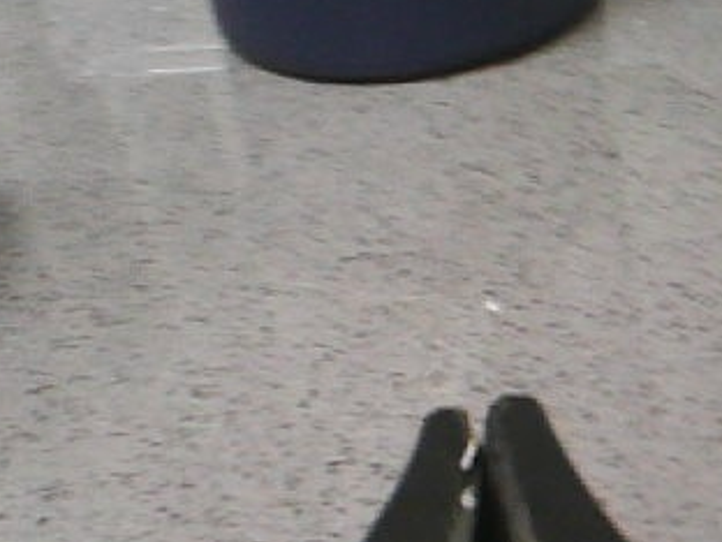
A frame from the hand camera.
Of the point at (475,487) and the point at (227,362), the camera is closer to the point at (475,487).
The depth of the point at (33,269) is 34.6 centimeters.
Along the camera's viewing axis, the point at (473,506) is 9.2 centimeters out.
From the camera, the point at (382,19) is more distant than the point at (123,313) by 7.0 centimeters.
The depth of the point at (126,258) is 34.4 centimeters.
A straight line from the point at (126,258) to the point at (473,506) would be 26.5 centimeters long.
